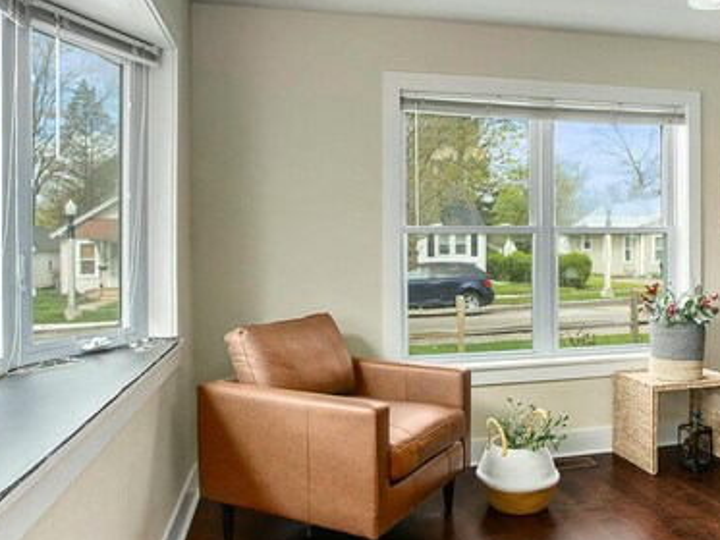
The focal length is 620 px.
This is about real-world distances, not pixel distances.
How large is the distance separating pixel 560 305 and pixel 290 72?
199 centimetres

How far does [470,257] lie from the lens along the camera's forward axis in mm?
3470

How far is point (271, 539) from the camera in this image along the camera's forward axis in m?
2.61

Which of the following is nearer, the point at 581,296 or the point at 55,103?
the point at 55,103

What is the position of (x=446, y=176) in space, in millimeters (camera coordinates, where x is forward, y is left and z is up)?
(3421, -490, 520)

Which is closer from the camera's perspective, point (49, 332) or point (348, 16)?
point (49, 332)

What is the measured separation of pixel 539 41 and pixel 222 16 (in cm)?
169

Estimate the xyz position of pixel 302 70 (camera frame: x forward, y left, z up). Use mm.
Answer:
(3265, 286, 1031)

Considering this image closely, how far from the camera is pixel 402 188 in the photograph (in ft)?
11.0

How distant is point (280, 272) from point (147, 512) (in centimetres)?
138

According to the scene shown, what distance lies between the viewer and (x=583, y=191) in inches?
140

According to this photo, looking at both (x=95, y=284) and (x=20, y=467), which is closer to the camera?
(x=20, y=467)

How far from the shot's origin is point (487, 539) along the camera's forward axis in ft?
8.15

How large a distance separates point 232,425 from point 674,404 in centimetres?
257

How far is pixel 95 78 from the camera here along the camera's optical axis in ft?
8.00

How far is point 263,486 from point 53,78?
5.21 feet

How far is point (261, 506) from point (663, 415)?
2406 mm

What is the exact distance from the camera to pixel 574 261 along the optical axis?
357 cm

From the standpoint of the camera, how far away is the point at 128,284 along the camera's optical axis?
266cm

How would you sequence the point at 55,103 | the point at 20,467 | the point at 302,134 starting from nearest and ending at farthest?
the point at 20,467 → the point at 55,103 → the point at 302,134

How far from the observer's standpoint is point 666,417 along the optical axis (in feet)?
11.5

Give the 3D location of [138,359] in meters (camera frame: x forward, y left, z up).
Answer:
(2.24, 0.74, -0.30)

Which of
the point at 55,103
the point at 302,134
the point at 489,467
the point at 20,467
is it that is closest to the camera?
the point at 20,467
